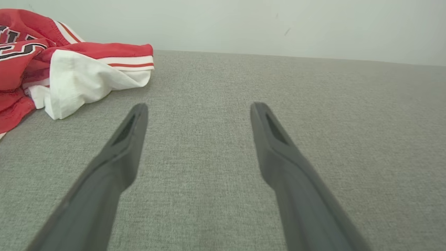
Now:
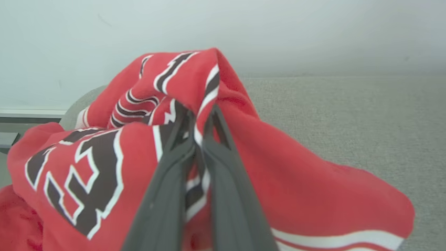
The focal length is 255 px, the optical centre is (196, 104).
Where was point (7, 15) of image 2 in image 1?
out of view
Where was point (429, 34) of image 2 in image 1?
[289, 45]
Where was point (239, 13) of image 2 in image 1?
[154, 13]
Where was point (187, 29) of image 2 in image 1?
[115, 21]
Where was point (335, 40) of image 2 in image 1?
[225, 43]
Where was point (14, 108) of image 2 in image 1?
out of view
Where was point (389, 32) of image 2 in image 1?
[261, 41]
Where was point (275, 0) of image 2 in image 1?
[179, 5]
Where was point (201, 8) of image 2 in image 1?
[127, 5]
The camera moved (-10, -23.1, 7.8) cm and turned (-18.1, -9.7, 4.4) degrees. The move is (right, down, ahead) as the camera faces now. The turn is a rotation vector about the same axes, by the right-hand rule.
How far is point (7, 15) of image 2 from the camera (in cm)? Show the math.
In image 1: out of view, so can't triangulate
Depth by eye ~ 46.1 cm
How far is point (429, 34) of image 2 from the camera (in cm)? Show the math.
In image 1: (289, 45)
Lens distortion: too large to triangulate
Depth by eye ~ 43.5 cm
